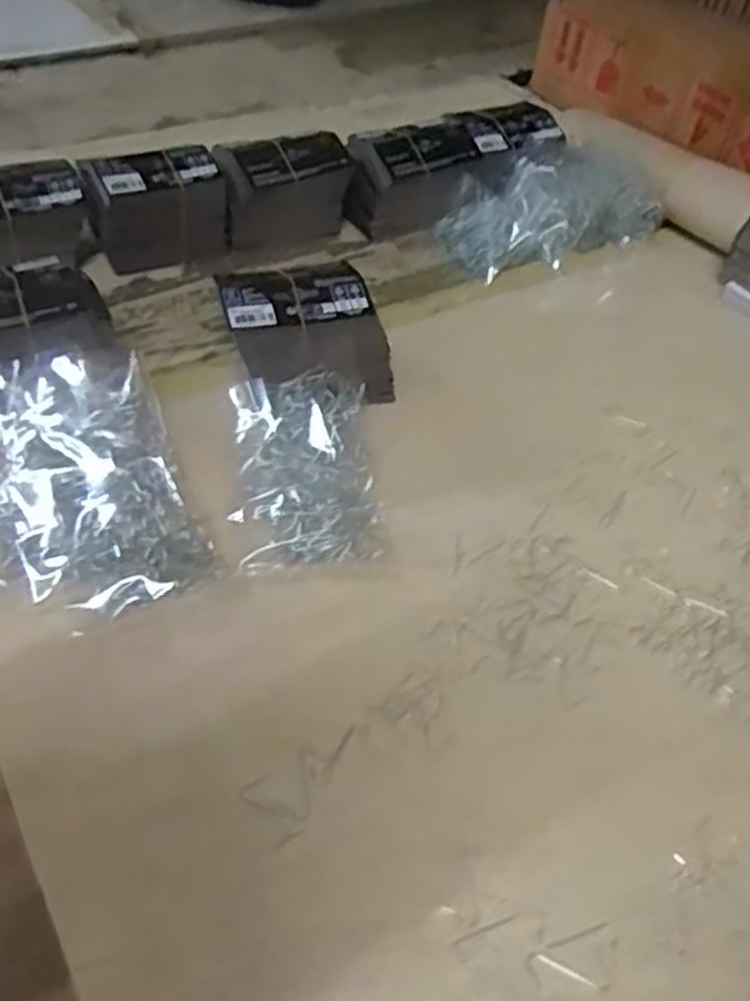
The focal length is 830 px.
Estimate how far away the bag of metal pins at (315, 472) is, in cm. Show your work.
Endpoints: (308, 374), (307, 565)
Real span ~ 12.2 cm
Span in the image = sqrt((308 - 307)**2 + (565 - 374)**2) = 191 px
Distance from the camera = focal length * real span / span in the image = 830 * 12.2 / 191 = 53.0 cm
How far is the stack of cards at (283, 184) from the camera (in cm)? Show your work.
Endpoints: (218, 166), (355, 166)
Real span ~ 12.1 cm
Span in the image = 355 - 218 = 137 px
Distance from the camera = focal length * real span / span in the image = 830 * 12.1 / 137 = 73.3 cm
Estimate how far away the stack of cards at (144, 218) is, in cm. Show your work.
Endpoints: (88, 220), (227, 199)
Real span ~ 11.7 cm
Span in the image = sqrt((227 - 88)**2 + (220 - 199)**2) = 141 px
Distance from the camera = focal length * real span / span in the image = 830 * 11.7 / 141 = 68.9 cm
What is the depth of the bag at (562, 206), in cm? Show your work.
Endpoints: (443, 248), (644, 177)
Real span ~ 19.9 cm
Span in the image = sqrt((644 - 443)**2 + (248 - 177)**2) = 213 px
Distance from the camera = focal length * real span / span in the image = 830 * 19.9 / 213 = 77.5 cm
